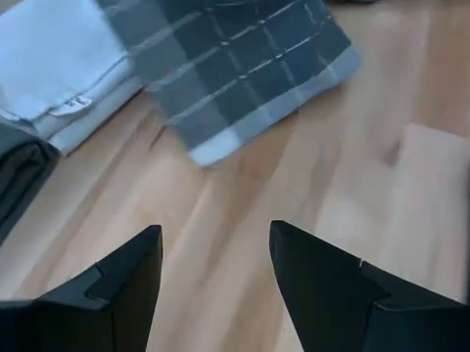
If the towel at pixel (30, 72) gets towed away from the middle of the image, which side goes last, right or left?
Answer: Right.
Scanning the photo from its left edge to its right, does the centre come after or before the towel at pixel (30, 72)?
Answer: After.
